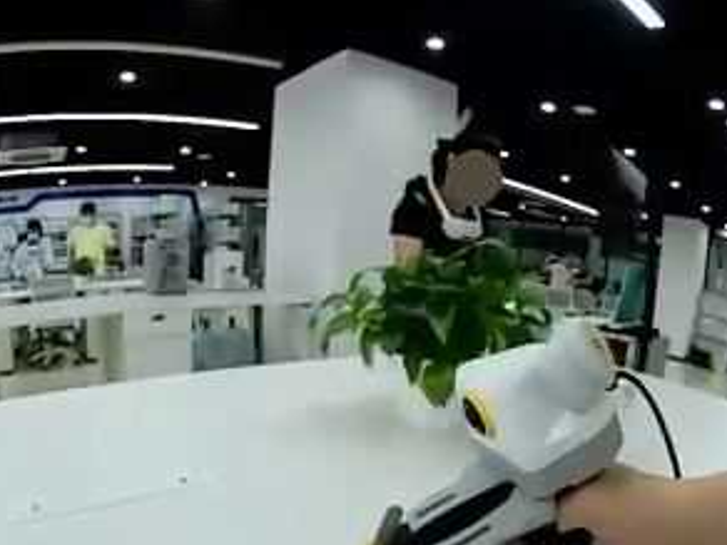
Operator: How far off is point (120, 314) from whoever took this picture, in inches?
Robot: 102.0 inches
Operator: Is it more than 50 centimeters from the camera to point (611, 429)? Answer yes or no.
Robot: no
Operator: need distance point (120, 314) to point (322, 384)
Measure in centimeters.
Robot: 186.4 centimeters
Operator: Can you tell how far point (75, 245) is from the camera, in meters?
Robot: 4.827 meters
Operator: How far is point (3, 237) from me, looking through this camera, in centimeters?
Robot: 479.0 centimeters
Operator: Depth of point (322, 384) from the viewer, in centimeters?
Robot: 115.6 centimeters
